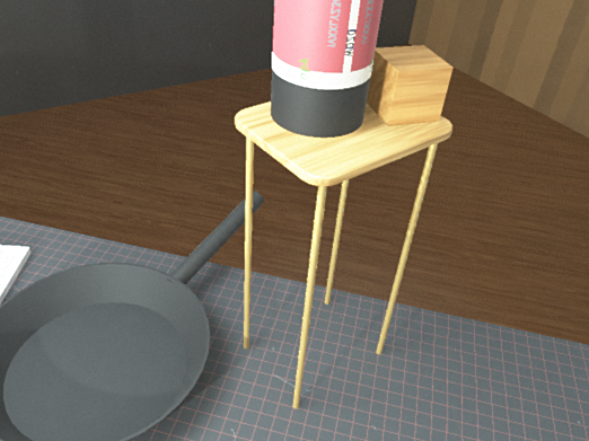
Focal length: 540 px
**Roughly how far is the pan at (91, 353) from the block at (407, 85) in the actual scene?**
~17.1in.

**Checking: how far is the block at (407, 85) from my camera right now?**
~16.1in.

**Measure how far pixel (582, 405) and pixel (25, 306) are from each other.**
~24.4in.

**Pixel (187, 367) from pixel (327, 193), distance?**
~72.3in.

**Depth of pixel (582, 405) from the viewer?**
~23.0in.

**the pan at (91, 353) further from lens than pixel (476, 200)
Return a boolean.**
False

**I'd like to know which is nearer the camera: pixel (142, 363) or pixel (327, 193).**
Pixel (142, 363).

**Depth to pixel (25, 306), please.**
~23.5in.

